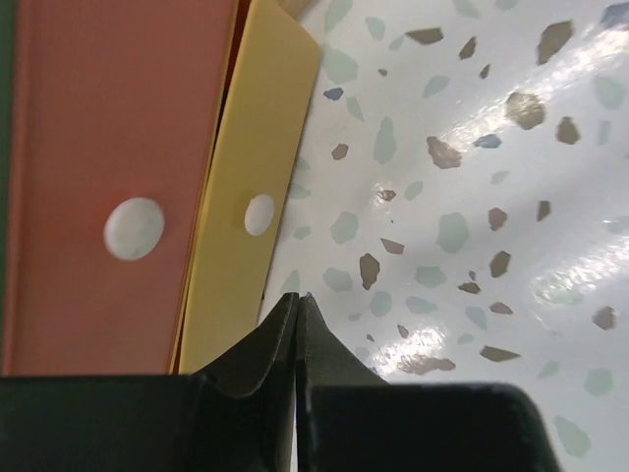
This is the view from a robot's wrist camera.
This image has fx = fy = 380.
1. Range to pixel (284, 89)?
18.4 cm
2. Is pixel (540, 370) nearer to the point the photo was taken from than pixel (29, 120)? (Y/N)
N
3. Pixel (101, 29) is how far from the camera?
10.0 cm
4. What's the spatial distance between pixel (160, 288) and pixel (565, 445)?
20.9 cm
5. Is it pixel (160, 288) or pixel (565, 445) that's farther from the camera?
pixel (565, 445)
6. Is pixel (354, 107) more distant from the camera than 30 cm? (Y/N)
N
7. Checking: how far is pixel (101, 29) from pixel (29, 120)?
3.1 cm
